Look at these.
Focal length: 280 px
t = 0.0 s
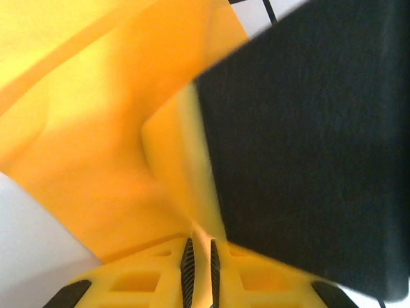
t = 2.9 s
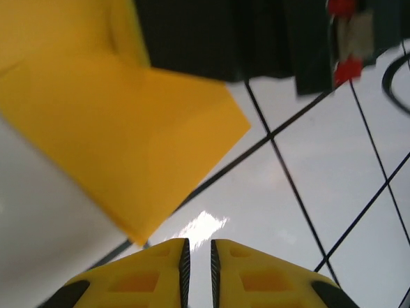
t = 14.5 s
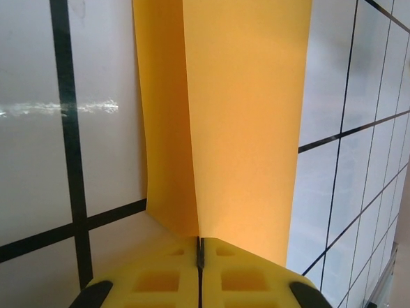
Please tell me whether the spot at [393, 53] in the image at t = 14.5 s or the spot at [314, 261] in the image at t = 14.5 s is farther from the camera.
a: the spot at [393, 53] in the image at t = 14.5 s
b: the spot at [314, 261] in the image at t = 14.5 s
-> a
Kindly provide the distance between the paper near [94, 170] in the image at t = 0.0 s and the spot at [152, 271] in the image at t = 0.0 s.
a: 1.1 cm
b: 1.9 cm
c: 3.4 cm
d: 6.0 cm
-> c
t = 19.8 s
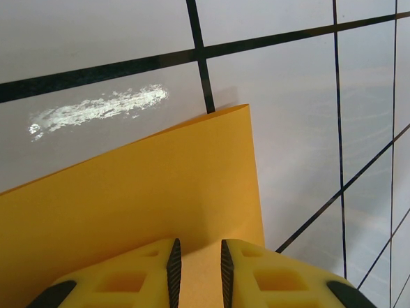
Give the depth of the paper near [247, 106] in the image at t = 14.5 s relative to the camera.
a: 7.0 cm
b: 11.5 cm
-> b
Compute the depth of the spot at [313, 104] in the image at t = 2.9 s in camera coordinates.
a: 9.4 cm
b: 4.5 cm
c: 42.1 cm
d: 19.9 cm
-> d
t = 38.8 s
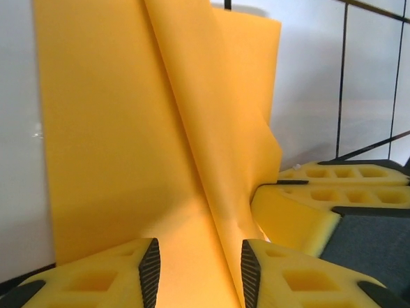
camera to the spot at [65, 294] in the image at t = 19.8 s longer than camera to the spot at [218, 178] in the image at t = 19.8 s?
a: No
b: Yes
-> a
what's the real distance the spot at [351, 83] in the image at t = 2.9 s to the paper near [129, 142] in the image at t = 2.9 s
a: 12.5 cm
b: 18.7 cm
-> b
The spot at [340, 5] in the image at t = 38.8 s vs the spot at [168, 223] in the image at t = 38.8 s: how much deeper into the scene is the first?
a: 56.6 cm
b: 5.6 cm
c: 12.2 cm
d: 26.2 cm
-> b
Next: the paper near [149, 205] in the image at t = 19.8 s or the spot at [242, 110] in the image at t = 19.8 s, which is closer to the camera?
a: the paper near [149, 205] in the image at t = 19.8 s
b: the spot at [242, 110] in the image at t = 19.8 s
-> a
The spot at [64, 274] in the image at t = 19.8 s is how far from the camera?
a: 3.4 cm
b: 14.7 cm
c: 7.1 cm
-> c
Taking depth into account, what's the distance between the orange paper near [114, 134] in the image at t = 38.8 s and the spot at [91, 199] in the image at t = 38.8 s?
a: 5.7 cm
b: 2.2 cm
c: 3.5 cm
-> b
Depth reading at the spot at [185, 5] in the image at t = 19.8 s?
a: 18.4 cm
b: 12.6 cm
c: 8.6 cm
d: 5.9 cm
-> c
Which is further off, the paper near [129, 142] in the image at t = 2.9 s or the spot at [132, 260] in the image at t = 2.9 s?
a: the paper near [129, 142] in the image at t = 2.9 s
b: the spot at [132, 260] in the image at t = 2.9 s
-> a
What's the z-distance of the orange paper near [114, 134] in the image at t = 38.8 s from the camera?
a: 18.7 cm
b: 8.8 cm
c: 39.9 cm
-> b
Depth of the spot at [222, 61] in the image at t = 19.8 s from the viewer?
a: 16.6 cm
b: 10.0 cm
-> b
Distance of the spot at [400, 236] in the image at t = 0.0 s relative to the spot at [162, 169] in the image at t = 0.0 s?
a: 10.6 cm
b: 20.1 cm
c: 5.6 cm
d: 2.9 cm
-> c
